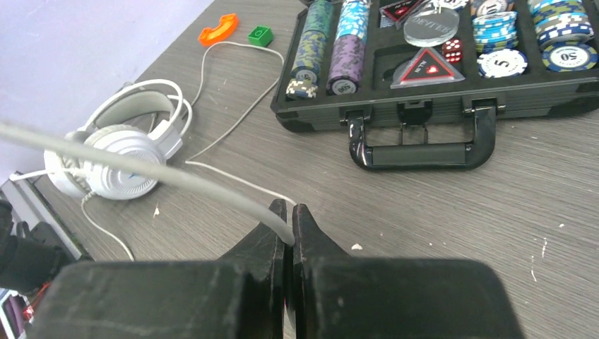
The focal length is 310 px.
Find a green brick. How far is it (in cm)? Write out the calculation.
Pixel: (261, 37)
Edge pixels: (249, 34), (273, 37)
Size in the image = √((273 − 249)² + (37 − 34)²) = 24 px
Physical size ≈ 4.2 cm
Depth = focal length × physical size ÷ size in the image = 310 × 4.2 ÷ 24 = 54.2 cm
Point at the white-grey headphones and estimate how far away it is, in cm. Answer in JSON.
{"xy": [80, 176], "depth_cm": 39.4}
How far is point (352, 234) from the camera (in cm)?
30.9
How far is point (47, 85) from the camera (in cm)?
59.7
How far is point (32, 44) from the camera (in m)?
0.560
